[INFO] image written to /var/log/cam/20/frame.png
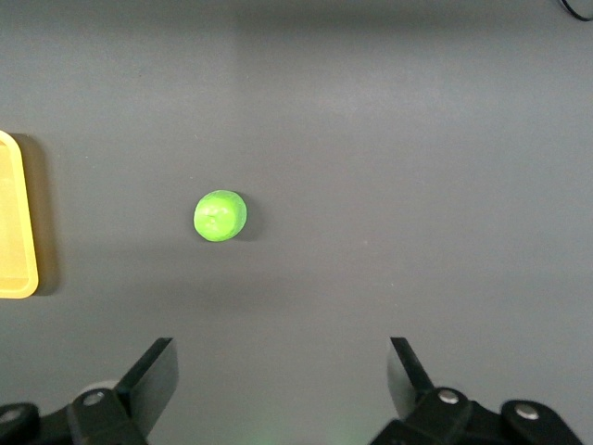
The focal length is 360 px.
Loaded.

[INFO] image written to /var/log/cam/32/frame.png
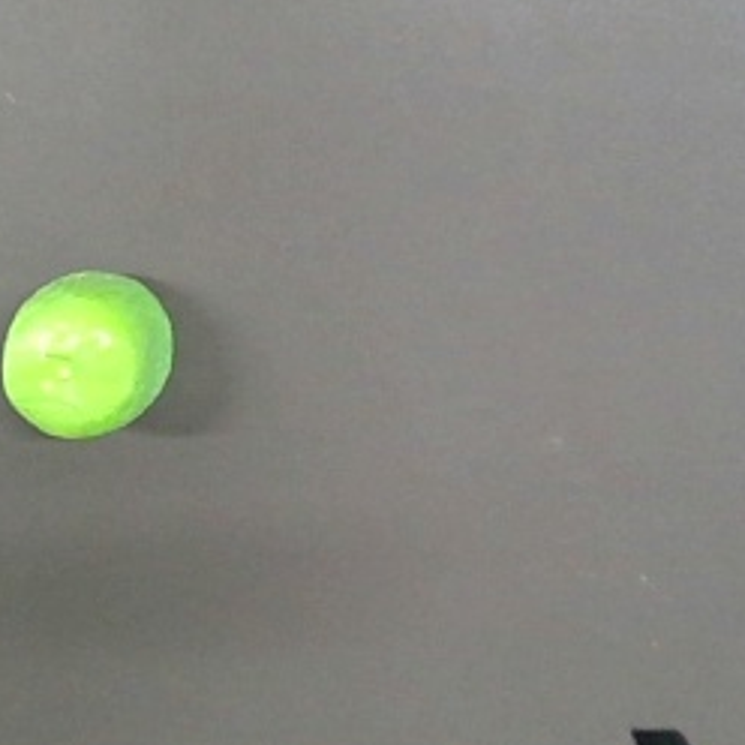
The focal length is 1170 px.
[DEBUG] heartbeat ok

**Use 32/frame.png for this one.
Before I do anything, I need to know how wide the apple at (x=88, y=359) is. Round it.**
roughly 8 cm

